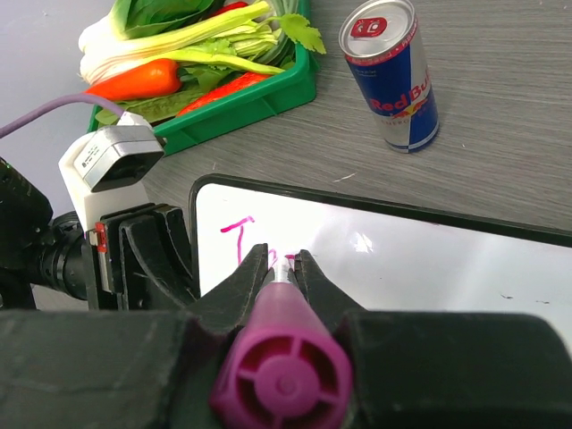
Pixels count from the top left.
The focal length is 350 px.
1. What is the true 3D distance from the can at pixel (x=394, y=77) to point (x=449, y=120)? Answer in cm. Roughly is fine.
They're about 12 cm apart.
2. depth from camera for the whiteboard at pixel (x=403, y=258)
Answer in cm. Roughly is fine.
About 17 cm.
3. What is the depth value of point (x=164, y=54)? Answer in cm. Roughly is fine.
Depth: 43 cm.
